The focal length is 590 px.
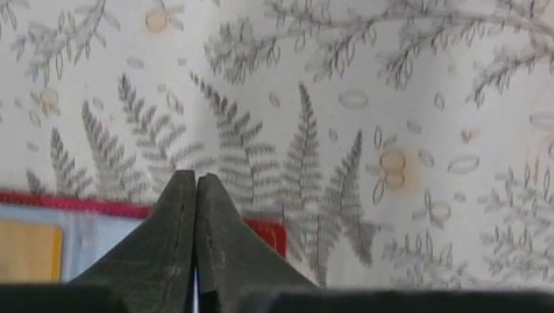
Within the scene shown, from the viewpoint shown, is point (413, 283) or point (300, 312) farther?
point (413, 283)

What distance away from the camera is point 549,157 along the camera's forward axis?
0.725 feet

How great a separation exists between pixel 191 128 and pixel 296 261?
0.215 ft

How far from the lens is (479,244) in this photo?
225 mm

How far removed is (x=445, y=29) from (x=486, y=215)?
6.9 cm

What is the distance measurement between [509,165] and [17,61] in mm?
198

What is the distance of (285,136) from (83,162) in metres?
0.084

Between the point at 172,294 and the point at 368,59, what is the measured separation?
16.6 centimetres

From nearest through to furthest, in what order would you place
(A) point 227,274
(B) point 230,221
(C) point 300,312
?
1. (C) point 300,312
2. (A) point 227,274
3. (B) point 230,221

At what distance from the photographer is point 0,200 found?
0.239 m

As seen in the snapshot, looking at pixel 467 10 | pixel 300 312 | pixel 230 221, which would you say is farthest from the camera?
pixel 467 10

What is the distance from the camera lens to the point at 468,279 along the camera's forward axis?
0.226 m

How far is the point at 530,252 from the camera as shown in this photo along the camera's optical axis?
224 millimetres

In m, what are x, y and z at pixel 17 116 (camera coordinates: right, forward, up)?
(-0.111, 0.238, 0.017)

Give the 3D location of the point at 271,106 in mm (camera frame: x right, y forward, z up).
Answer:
(-3, 229, 19)

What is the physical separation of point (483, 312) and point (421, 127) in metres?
0.195

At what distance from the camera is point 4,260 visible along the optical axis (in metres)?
0.231

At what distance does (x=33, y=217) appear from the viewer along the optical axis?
235 millimetres

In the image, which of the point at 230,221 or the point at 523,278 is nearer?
the point at 230,221

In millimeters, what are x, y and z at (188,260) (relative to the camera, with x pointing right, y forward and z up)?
(-14, 90, -16)

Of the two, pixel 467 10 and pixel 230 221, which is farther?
pixel 467 10

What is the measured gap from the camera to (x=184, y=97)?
23.1 centimetres

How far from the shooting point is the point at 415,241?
22.7 cm
